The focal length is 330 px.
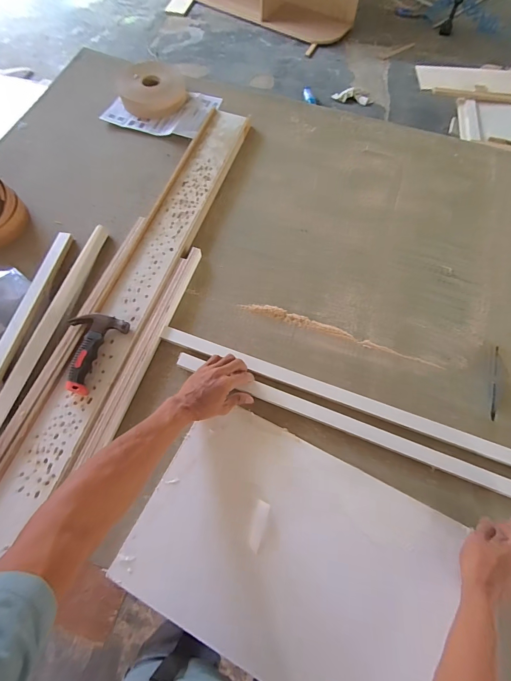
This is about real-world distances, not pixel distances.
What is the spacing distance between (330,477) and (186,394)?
0.287m

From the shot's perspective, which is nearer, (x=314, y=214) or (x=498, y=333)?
(x=498, y=333)

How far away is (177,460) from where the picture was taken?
1.886ft

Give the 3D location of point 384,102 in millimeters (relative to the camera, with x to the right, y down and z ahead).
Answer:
(806, -1486, 2056)

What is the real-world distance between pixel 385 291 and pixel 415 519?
439 mm

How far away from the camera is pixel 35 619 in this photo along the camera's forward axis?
0.243m

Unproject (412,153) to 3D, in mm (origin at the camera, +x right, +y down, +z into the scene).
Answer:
(424, -506, 889)

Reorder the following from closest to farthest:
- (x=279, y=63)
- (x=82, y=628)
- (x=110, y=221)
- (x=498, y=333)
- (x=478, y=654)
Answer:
(x=478, y=654), (x=82, y=628), (x=498, y=333), (x=110, y=221), (x=279, y=63)

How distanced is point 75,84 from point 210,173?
483mm

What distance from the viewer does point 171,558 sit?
524mm

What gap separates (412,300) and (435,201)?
28.9cm

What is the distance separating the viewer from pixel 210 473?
568 millimetres

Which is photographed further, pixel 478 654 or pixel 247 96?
pixel 247 96

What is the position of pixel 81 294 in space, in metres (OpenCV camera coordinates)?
(-0.381, -0.101, 0.721)

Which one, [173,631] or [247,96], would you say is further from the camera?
[247,96]

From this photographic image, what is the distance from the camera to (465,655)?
0.389 metres

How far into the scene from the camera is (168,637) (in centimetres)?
54.1

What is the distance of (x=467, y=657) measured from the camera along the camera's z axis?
0.387m

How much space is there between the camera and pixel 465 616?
16.50 inches

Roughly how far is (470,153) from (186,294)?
0.856 meters

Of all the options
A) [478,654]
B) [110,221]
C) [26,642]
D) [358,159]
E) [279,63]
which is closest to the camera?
[26,642]

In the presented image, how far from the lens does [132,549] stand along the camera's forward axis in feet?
1.706

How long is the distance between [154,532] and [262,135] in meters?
0.957
